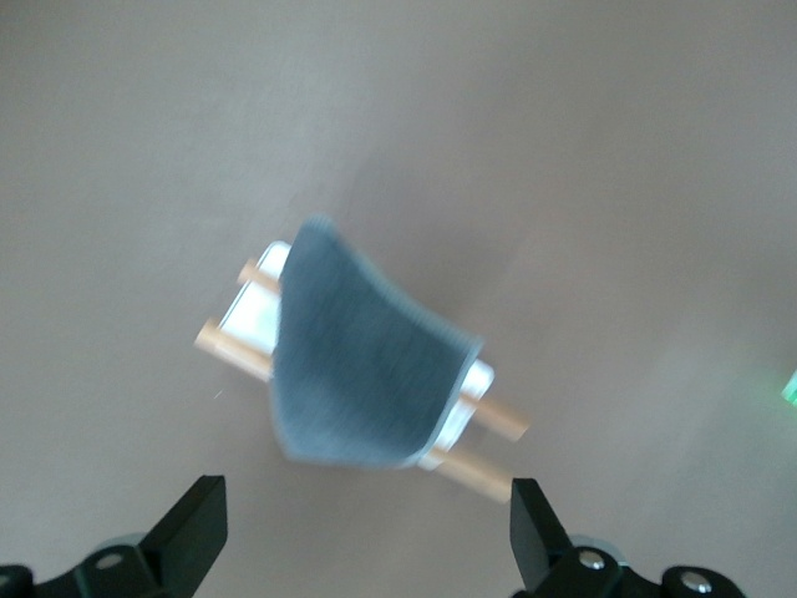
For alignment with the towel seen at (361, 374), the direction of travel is left.
